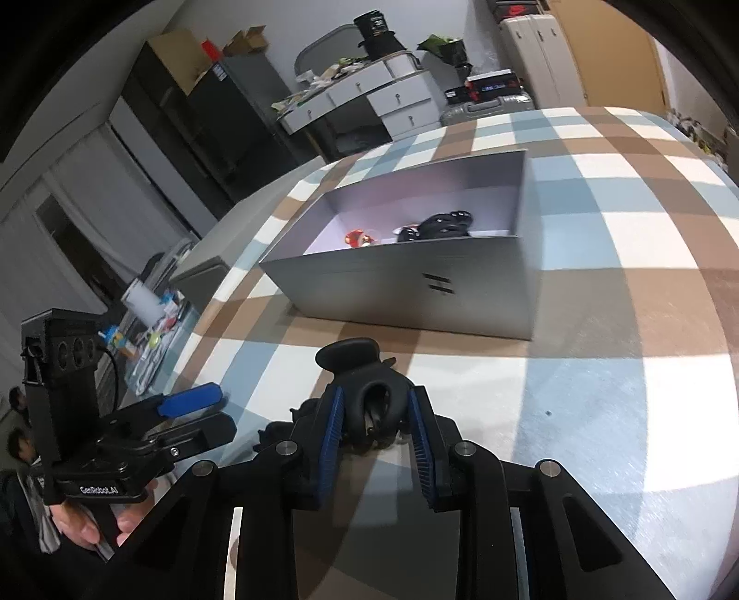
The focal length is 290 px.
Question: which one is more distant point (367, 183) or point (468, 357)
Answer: point (367, 183)

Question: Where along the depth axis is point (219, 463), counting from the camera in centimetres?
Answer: 17.6

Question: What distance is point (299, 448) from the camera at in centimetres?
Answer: 7.6

